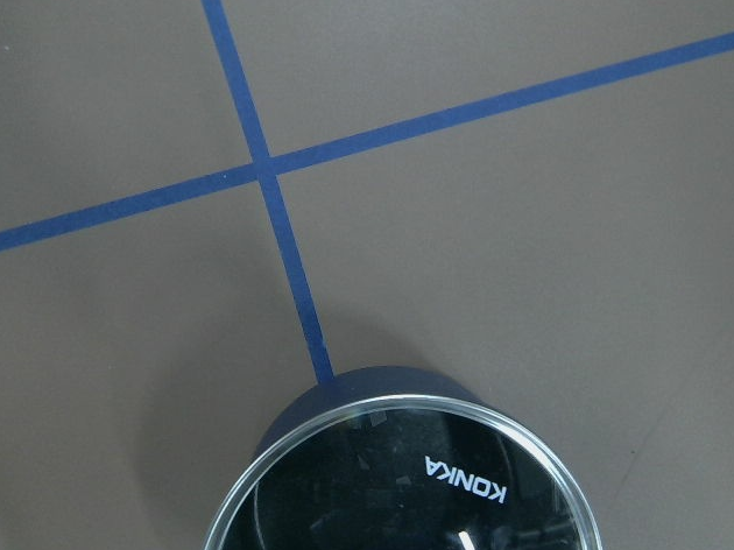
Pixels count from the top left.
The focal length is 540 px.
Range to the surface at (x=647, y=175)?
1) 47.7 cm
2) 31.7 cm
2
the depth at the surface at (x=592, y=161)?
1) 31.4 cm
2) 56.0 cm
1
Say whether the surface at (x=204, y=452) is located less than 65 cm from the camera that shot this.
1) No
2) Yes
2
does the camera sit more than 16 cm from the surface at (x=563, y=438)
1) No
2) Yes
2
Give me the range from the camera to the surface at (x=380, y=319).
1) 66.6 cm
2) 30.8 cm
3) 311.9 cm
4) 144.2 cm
2
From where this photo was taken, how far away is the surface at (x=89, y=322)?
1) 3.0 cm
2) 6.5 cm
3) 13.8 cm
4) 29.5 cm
4
